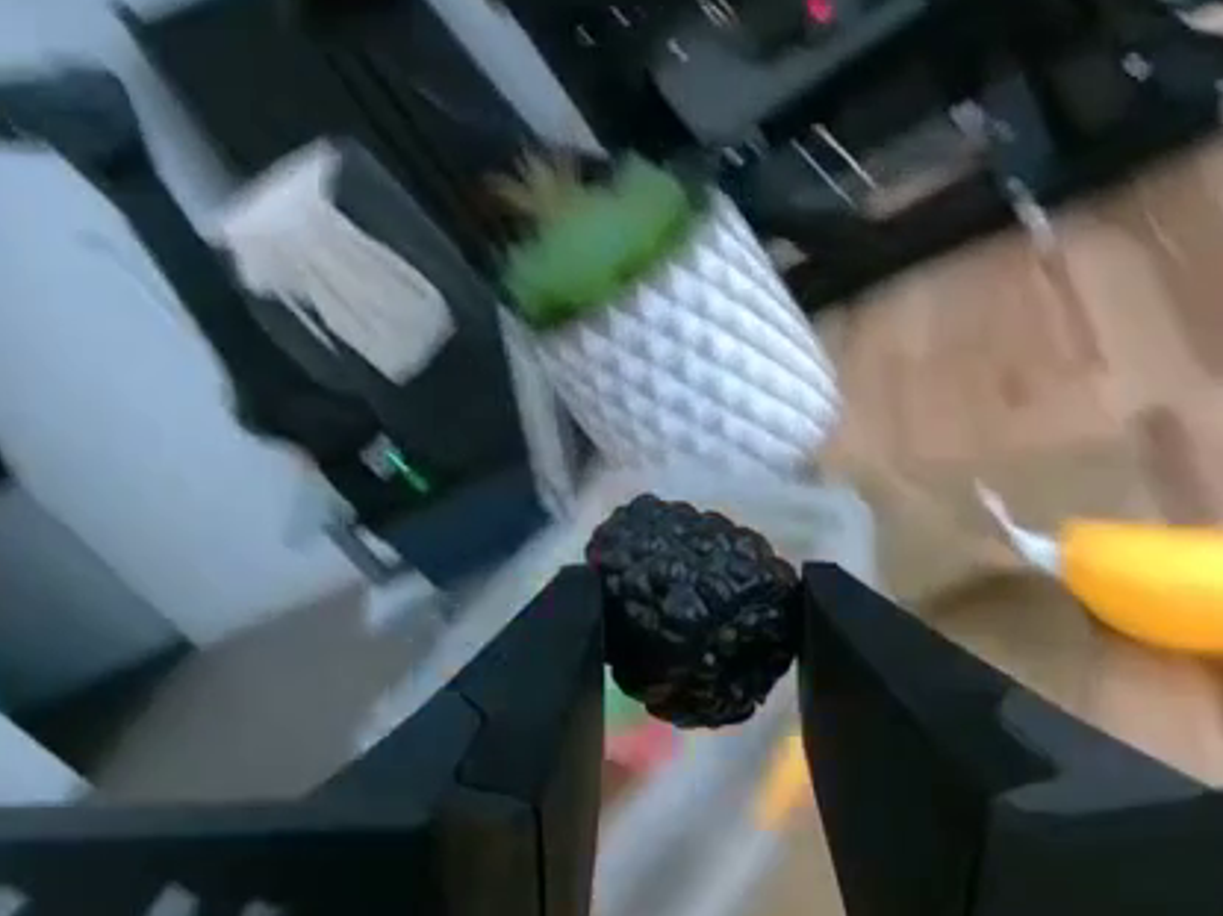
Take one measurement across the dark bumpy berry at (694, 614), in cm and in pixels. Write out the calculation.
True span: about 2.6 cm
Edges: (604, 524), (768, 688)
Span in the image = sqrt((768 - 604)^2 + (688 - 524)^2) = 232 px
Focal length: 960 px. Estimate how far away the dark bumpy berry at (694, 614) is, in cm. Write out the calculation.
Distance from the camera = focal length * true span / span in the image = 960 * 2.6 / 232 = 10.8 cm
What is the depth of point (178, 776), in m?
2.806
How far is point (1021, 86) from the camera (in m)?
0.606
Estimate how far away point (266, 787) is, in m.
2.414
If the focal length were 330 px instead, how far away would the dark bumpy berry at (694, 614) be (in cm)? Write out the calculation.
Distance from the camera = focal length * true span / span in the image = 330 * 2.6 / 232 = 3.7 cm
